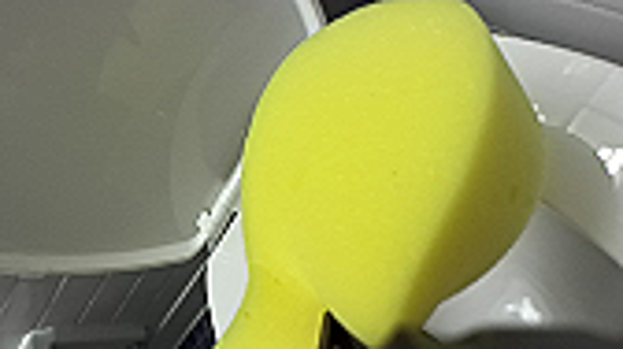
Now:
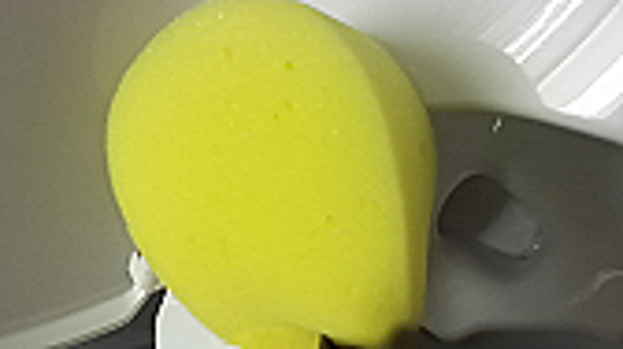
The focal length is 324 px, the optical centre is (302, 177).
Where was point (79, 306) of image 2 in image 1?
[161, 241]
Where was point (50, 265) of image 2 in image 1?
[156, 207]
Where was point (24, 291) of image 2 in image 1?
[135, 222]
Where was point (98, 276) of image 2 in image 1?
[179, 222]
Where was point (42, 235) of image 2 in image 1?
[160, 186]
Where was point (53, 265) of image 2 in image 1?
[158, 208]
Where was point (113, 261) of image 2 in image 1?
[191, 213]
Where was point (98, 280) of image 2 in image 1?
[178, 225]
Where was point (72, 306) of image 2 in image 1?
[157, 240]
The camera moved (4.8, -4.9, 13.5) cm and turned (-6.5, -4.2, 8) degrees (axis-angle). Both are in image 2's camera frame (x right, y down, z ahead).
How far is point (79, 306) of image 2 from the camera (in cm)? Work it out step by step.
In image 1: (161, 241)
Lens distortion: small
Without the rotation = (161, 241) rotated by (6.5, 4.2, -8) degrees = (198, 219)
Shift in x = 198 - 79 = 119 px
Pixels from centre = 198 - 302 = -104 px
Depth = (focal length * move right - pixels from centre * move ahead) / shift = (324 * 4.8 - (-104) * 13.5) / 119 = (1555.2 - (-1404)) / 119 = 2959.2 / 119 = 24.9 cm
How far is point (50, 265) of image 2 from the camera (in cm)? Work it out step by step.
In image 1: (156, 207)
Lens distortion: small
Without the rotation = (156, 207) rotated by (6.5, 4.2, -8) degrees = (187, 188)
Shift in x = 187 - 50 = 137 px
Pixels from centre = 187 - 302 = -115 px
Depth = (focal length * move right - pixels from centre * move ahead) / shift = (324 * 4.8 - (-115) * 13.5) / 137 = (1555.2 - (-1552.5)) / 137 = 3107.7 / 137 = 22.7 cm
